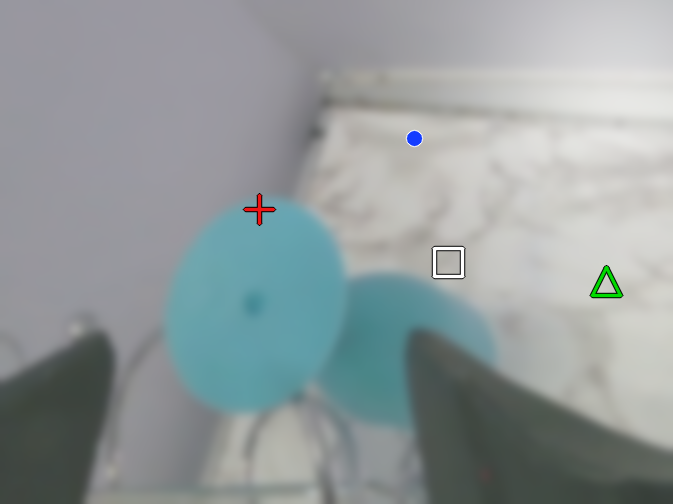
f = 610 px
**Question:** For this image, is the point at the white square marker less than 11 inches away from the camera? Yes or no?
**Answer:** No.

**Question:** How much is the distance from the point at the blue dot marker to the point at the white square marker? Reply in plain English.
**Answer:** Just about 4.2 inches.

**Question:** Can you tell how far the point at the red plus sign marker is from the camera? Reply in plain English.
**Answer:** Close to 8.5 inches.

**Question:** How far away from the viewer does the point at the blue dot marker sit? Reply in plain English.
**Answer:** That's 18.9 inches.

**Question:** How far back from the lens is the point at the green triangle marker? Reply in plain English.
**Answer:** Maybe 15.1 inches.

